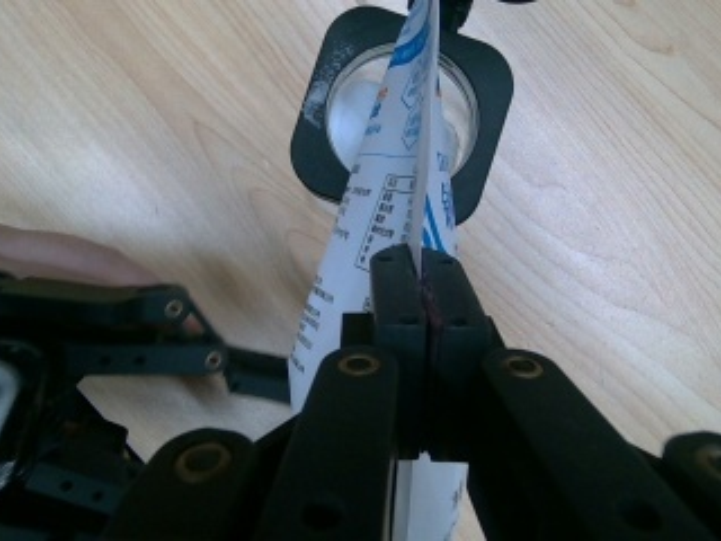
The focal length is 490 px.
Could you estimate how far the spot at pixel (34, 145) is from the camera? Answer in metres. Approximately 0.259 m
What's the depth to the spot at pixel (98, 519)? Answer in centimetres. Approximately 16.1 cm
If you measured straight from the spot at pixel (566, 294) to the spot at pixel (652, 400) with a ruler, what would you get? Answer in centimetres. Approximately 7.7 cm
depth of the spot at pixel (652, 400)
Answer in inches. Approximately 10.5 in
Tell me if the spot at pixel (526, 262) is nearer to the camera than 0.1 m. No
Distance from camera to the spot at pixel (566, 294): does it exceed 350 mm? No
